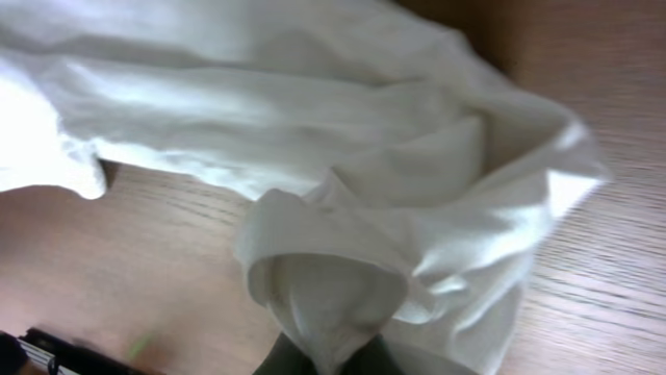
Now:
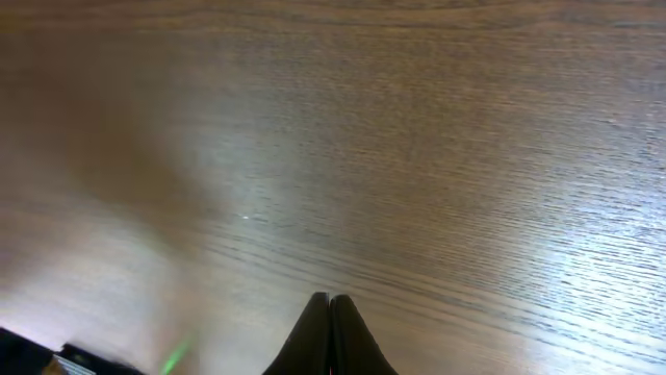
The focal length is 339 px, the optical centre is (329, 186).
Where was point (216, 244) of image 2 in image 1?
[186, 201]
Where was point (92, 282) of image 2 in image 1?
[62, 253]
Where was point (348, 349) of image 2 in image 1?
on the gripper
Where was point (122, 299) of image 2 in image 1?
[91, 270]
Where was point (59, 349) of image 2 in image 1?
[23, 334]
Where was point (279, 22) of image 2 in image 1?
out of view
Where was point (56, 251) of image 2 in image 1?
[27, 220]
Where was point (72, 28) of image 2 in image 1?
out of view
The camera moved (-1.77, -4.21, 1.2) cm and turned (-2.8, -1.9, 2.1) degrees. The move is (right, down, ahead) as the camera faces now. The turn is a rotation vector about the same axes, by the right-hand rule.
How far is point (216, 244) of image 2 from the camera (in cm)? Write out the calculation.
In image 1: (186, 201)
Lens distortion: small
Without the rotation = (186, 201) rotated by (2.8, 1.9, -2.1) degrees = (200, 189)
Disparity in y = 189 - 244 = -55 px
Pixels from centre = 189 - 186 = 3 px
Depth = (focal length * move down - pixels from centre * move ahead) / disparity = (339 * (-4.21) - 3 * 1.2) / (-55) = (-1427.19 - 3.6) / (-55) = -1430.79 / (-55) = 26.0 cm
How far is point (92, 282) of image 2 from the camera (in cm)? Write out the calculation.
In image 1: (62, 253)
Lens distortion: small
Without the rotation = (62, 253) rotated by (2.8, 1.9, -2.1) degrees = (84, 244)
Disparity in y = 244 - 282 = -38 px
Pixels from centre = 244 - 186 = 58 px
Depth = (focal length * move down - pixels from centre * move ahead) / disparity = (339 * (-4.21) - 58 * 1.2) / (-38) = (-1427.19 - 69.6) / (-38) = -1496.79 / (-38) = 39.4 cm
